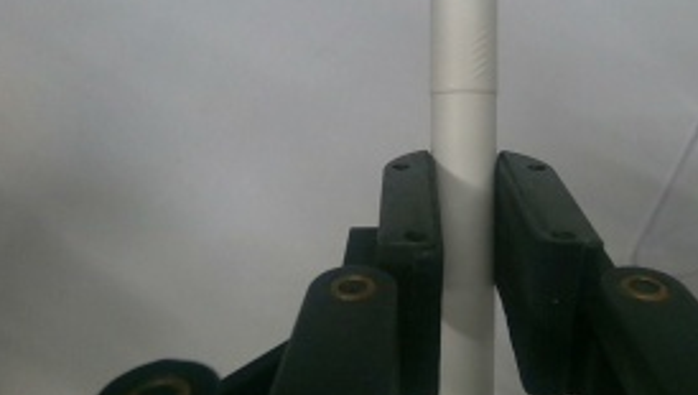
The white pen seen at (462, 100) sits 8.3 centimetres from the camera.
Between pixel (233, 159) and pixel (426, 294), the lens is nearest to pixel (426, 294).
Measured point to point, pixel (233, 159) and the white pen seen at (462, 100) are 14.0 centimetres apart.
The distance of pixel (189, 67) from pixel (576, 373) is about 19.3 centimetres.
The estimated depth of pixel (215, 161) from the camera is 21.2 centimetres.
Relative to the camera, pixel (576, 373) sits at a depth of 7.2 centimetres.
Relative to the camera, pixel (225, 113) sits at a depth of 21.5 centimetres.
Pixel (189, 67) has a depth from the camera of 22.4 centimetres.
